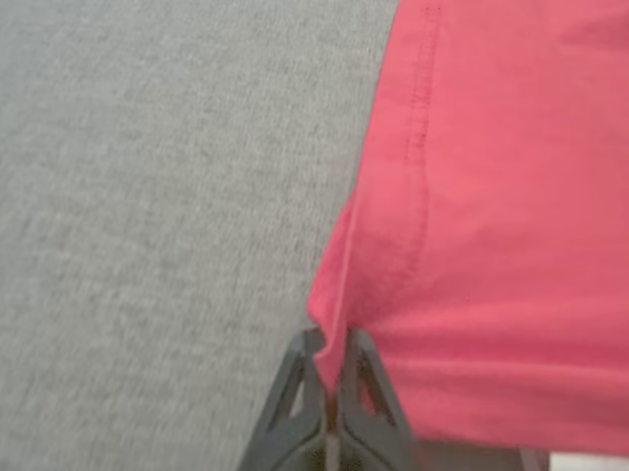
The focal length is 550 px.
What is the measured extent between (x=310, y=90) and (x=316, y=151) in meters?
0.028

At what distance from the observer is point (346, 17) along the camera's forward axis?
0.216 meters

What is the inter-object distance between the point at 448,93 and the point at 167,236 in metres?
0.100

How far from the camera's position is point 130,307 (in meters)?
0.124

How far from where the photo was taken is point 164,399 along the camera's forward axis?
0.368 feet

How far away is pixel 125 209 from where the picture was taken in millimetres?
142

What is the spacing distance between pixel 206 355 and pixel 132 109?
3.31 inches

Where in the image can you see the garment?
(621, 263)

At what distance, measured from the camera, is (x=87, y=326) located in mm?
120

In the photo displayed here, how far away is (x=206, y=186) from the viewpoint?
5.87 inches

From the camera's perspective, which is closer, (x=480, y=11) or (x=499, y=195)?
(x=499, y=195)

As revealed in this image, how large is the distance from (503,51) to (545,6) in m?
0.044

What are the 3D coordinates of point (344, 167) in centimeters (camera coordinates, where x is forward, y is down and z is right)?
(15.9, -1.9, 0.9)

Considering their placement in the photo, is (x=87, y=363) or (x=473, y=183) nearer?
(x=87, y=363)

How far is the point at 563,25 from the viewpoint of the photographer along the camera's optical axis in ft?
0.692

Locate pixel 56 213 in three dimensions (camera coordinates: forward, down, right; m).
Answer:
(0.139, -0.005, -0.064)

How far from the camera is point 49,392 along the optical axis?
11.1 cm

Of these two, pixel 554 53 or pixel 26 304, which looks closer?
pixel 26 304
